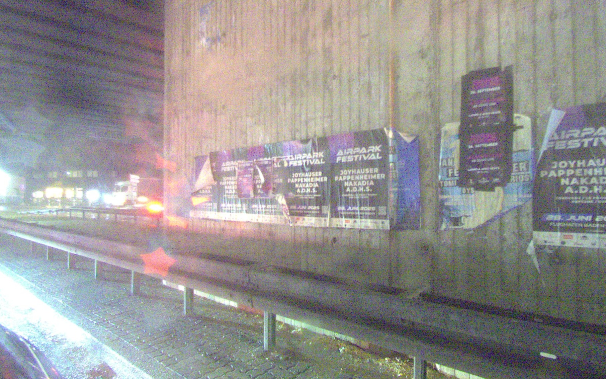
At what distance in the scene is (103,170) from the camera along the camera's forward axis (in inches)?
2193

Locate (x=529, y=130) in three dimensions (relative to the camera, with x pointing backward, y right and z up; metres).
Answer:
(-2.21, 1.48, 0.38)

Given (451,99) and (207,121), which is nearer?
(451,99)

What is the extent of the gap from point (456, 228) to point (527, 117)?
2.76 ft

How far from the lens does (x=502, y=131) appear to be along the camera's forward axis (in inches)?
89.4

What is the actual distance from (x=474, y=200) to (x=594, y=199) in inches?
24.9

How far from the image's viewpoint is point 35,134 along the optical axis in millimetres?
18487

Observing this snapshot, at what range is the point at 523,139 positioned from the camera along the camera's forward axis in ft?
7.18

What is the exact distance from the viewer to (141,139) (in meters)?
20.3

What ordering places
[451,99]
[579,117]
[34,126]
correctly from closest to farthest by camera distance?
[579,117]
[451,99]
[34,126]

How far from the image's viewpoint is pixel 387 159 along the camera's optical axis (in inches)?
109

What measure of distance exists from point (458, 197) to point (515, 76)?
86 centimetres

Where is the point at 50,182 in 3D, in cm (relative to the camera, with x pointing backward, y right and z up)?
(-5872, -4469, 111)

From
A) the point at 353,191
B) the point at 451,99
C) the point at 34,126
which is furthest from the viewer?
the point at 34,126

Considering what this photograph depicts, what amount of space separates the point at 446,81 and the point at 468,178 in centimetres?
73

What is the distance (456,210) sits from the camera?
245cm

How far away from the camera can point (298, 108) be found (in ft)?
11.1

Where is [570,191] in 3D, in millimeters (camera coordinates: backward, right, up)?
(-2041, 1624, -11)

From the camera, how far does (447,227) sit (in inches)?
97.9

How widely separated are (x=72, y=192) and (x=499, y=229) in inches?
2716

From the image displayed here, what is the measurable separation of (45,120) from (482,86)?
18.9m

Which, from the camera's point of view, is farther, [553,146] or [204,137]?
[204,137]

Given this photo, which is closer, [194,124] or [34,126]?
[194,124]
